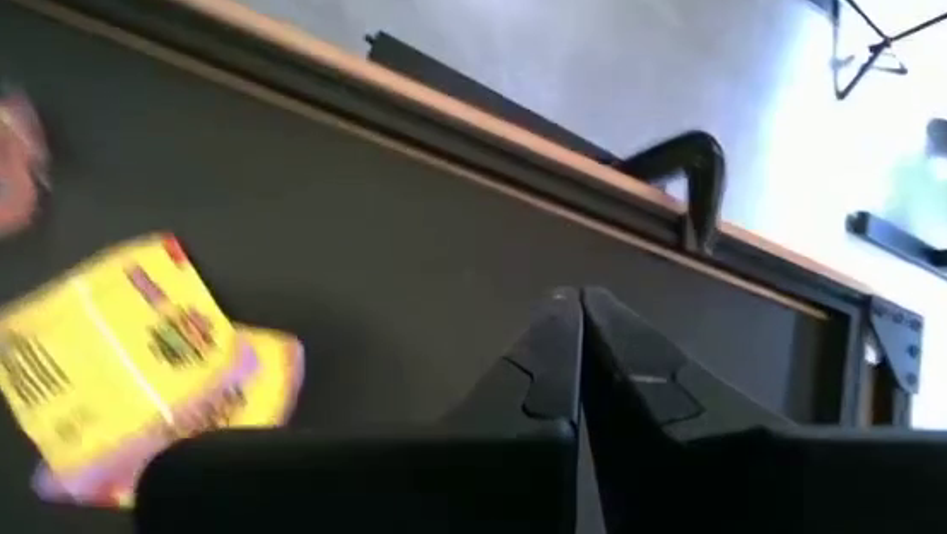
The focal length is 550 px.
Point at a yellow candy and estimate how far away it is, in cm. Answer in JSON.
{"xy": [129, 367], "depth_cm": 22.1}
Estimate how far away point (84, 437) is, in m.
0.215
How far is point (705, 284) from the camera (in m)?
0.366
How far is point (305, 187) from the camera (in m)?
0.274
